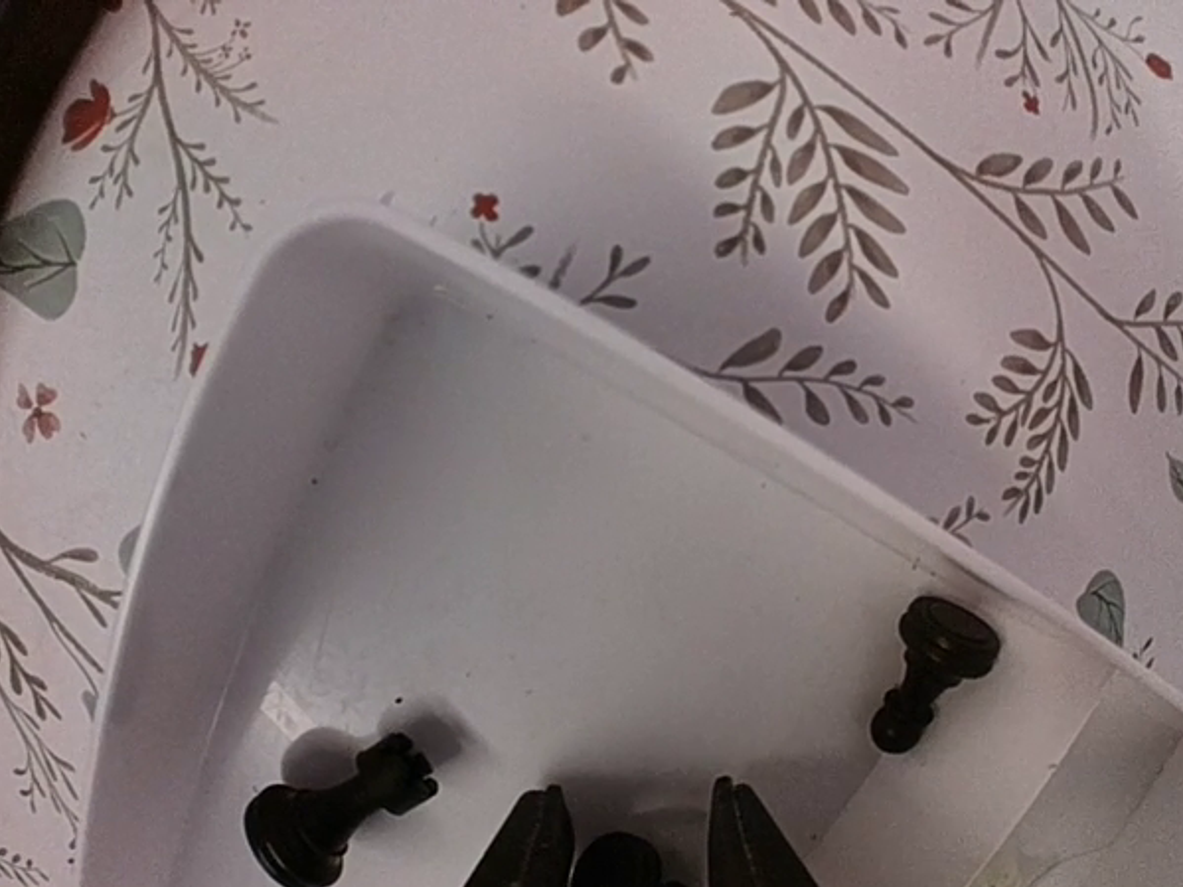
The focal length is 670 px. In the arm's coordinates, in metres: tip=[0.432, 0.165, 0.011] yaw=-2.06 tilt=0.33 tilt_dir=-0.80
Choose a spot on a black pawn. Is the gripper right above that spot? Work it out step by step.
Black pawn: at (950, 643)
Where the gripper would land: (634, 807)
Gap right in the picture ≈ 0.044 m
Gap up in the picture ≈ 0.028 m
Picture right, in the arm's axes = (cos(yaw), sin(yaw)) = (cos(-2.06), sin(-2.06)) = (-0.470, -0.883)
Picture up, in the arm's axes = (-sin(yaw), cos(yaw)) = (0.883, -0.470)
Move = gap right × picture right + gap up × picture up = 0.044 × (-0.470, -0.883) + 0.028 × (0.883, -0.470) = (0.004, -0.052) m
New position = tip + move = (0.432, 0.165) + (0.004, -0.052) = (0.436, 0.113) m
Distance to move = √(0.004² + (-0.052)²) = 0.052 m
Lined up (within 0.02 m)? 0.052 ≥ 0.02, so no
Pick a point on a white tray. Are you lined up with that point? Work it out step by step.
White tray: at (451, 514)
Where the gripper would land: (634, 807)
Gap right in the picture ≈ -0.023 m
Gap up in the picture ≈ 0.047 m
Picture right, in the arm's axes = (cos(yaw), sin(yaw)) = (cos(-2.06), sin(-2.06)) = (-0.470, -0.883)
Picture up, in the arm's axes = (-sin(yaw), cos(yaw)) = (0.883, -0.470)
Move = gap right × picture right + gap up × picture up = -0.023 × (-0.470, -0.883) + 0.047 × (0.883, -0.470) = (0.052, -0.002) m
New position = tip + move = (0.432, 0.165) + (0.052, -0.002) = (0.484, 0.163) m
Distance to move = √(0.052² + (-0.002)²) = 0.052 m
Lined up (within 0.02 m)? 0.052 ≥ 0.02, so no
